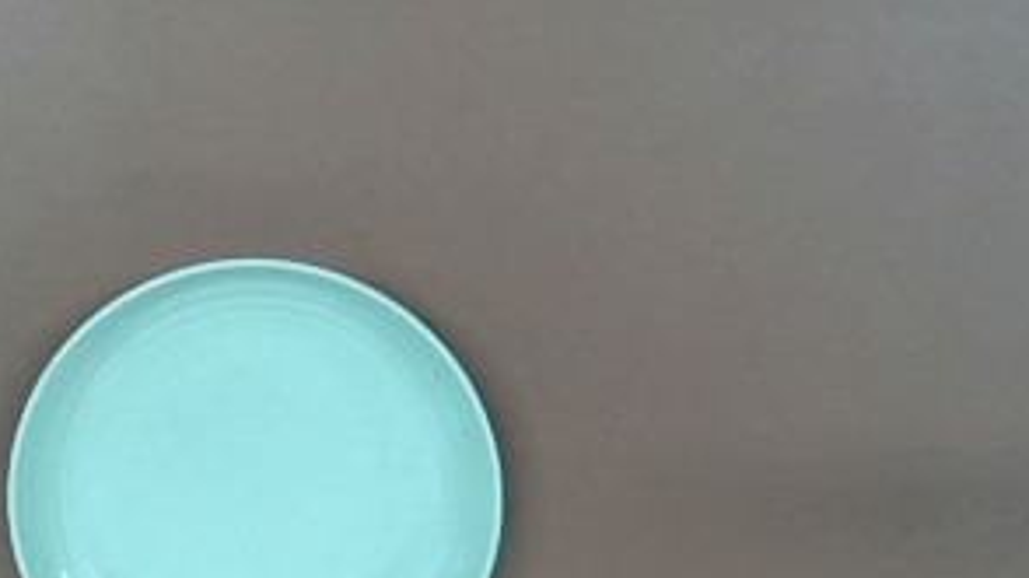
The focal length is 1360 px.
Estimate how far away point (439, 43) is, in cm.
53.5
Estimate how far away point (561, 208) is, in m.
0.548
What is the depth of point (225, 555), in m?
0.569
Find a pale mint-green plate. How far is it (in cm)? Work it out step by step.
Pixel: (253, 460)
Edges: (8, 499), (502, 499)
Apparent span = 502 - 8 = 494 px
True span ≈ 19.9 cm
Distance = focal length × true span / apparent span = 1360 × 19.9 / 494 = 54.8 cm
